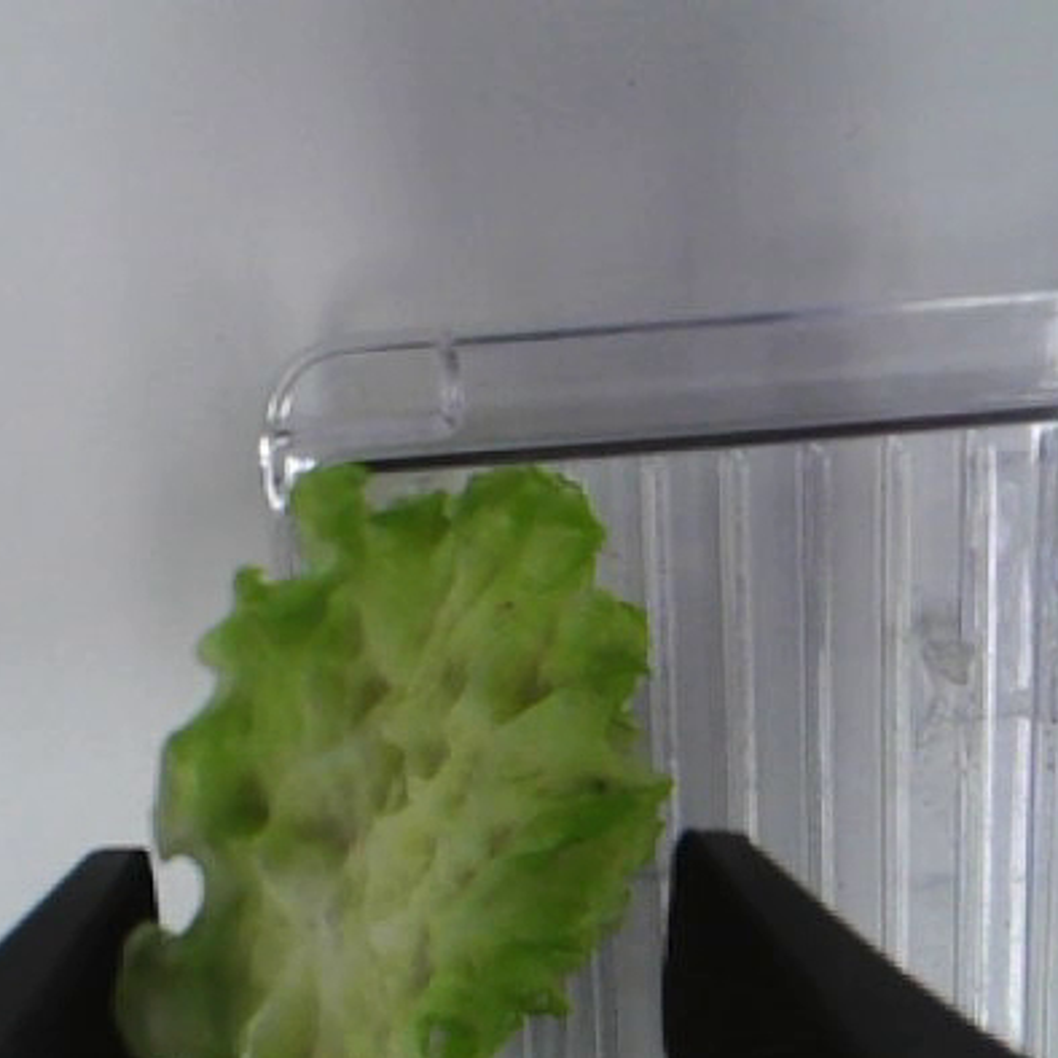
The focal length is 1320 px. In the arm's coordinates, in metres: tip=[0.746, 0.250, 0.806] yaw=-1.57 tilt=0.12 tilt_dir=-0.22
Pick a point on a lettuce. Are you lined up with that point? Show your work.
Lettuce: pixel (412, 798)
Going straight down, the gripper lands at: (392, 818)
Error right in the image ≈ 0.002 m
Error up in the image ≈ -0.001 m
Image right, in the arm's axes = (cos(yaw), sin(yaw)) = (cos(-1.57), sin(-1.57)) = (0.001, -1.000)
Image up, in the arm's axes = (-sin(yaw), cos(yaw)) = (1.000, 0.001)
Move = error right × image right + error up × image up = 0.002 × (0.001, -1.000) + (-0.001) × (1.000, 0.001) = (-0.001, -0.002) m
Target = tip + move = (0.746, 0.250) + (-0.001, -0.002) = (0.745, 0.248) m
Length of the move = √((-0.001)² + (-0.002)²) = 0.002 m
Lined up (within 0.02 m)? 0.002 < 0.02, so yes
